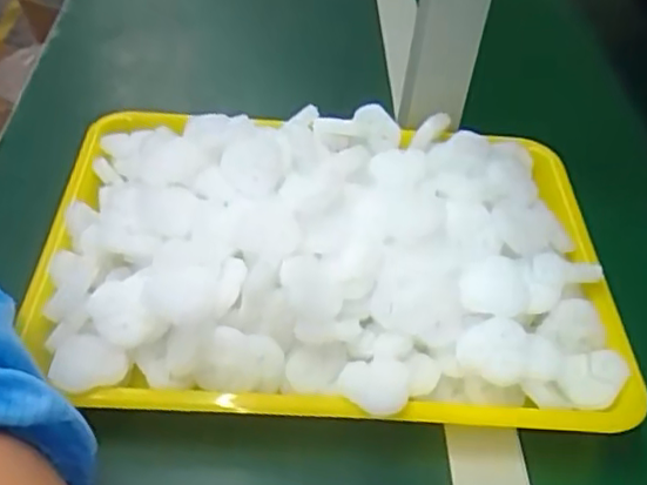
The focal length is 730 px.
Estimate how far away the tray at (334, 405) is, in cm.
43.1
